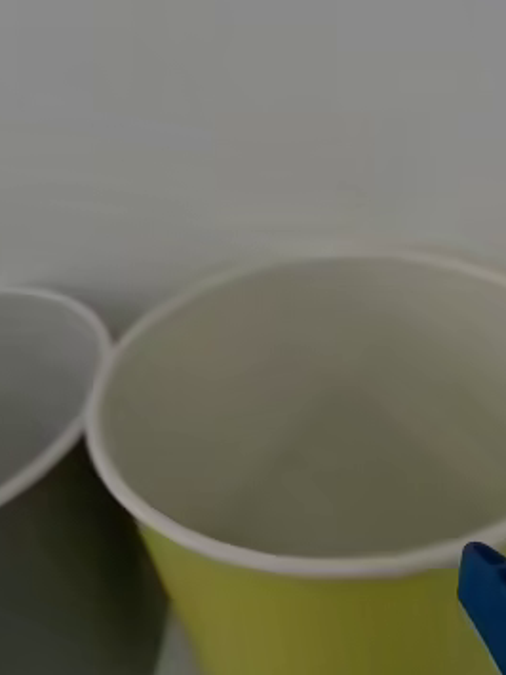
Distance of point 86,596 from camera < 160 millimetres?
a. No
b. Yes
a
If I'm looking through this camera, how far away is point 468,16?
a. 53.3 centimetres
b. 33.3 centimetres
b
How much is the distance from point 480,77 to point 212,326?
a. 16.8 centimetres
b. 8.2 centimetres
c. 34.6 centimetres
a
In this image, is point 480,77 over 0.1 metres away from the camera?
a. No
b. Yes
b
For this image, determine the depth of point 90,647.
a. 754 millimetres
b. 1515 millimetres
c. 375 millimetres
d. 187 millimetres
c
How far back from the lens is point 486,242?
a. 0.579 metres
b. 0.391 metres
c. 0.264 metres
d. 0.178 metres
b
